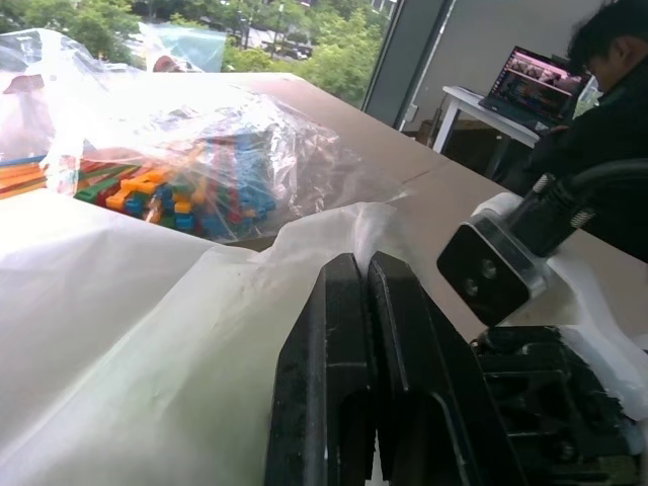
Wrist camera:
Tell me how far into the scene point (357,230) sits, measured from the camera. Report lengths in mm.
117 mm

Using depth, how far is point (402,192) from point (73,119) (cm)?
30.3 cm

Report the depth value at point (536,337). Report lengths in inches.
5.0 in

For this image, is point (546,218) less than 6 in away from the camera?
Yes

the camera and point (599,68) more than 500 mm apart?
Yes

